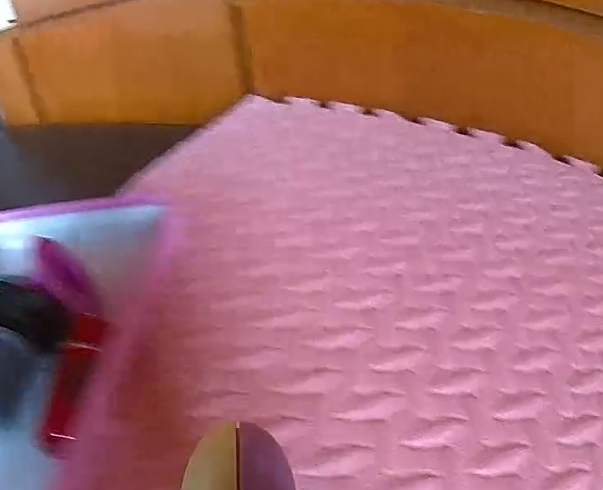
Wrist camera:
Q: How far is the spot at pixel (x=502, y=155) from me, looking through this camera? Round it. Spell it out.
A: sixteen inches
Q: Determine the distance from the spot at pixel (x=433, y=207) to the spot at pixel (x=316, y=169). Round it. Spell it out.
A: four inches
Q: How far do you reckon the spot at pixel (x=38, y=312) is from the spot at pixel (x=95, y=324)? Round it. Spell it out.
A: one inch
